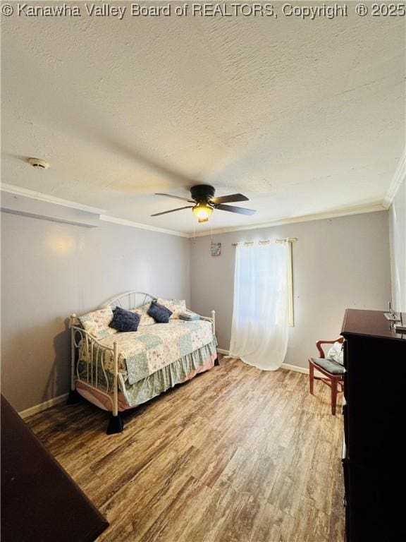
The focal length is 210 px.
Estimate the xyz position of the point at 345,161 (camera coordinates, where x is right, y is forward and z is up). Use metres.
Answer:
(1.15, 1.70, 0.88)

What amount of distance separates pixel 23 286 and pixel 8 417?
2.20m

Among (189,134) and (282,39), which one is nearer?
(282,39)

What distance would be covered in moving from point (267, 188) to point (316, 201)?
827 millimetres

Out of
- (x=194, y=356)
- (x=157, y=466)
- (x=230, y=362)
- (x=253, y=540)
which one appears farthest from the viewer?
(x=230, y=362)

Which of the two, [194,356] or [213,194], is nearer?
[213,194]

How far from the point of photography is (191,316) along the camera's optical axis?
144 inches

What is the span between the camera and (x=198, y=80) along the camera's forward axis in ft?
3.25

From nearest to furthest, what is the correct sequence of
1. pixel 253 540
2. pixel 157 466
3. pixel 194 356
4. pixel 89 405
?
pixel 253 540
pixel 157 466
pixel 89 405
pixel 194 356

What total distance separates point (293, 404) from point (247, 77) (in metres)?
3.12

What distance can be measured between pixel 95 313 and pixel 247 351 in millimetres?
2614

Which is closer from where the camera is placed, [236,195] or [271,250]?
[236,195]

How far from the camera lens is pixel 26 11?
2.42 ft

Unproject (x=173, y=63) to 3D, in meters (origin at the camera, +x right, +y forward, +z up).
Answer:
(-0.13, 0.91, 0.90)

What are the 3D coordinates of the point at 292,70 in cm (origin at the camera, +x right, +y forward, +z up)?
(40, 93, 90)

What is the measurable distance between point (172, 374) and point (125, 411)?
2.13ft

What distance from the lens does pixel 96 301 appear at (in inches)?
120

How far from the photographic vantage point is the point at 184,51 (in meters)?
0.86

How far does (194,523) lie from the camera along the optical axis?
1329 millimetres

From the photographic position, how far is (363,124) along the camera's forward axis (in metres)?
1.28

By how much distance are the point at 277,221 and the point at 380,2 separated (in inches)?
115

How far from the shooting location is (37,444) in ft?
2.02

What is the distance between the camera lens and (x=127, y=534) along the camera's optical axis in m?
1.27
